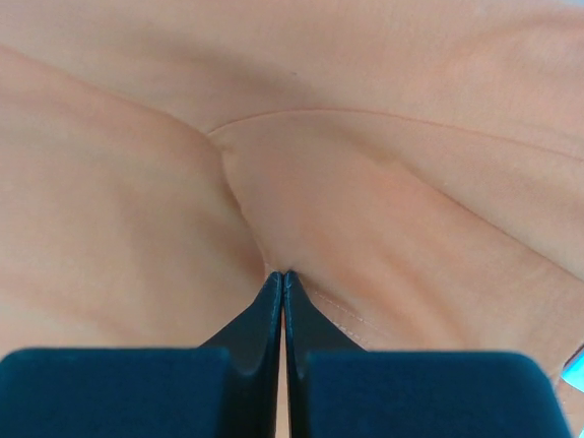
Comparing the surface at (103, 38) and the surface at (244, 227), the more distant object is the surface at (244, 227).
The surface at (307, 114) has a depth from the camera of 15 centimetres.
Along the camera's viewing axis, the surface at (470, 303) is 18 centimetres out.
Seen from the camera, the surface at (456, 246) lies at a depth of 17 centimetres.
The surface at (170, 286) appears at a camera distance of 17 centimetres.
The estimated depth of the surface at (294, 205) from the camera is 16 centimetres.
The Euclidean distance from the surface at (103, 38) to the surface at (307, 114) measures 7 centimetres.
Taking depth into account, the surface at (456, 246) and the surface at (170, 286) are 12 centimetres apart.
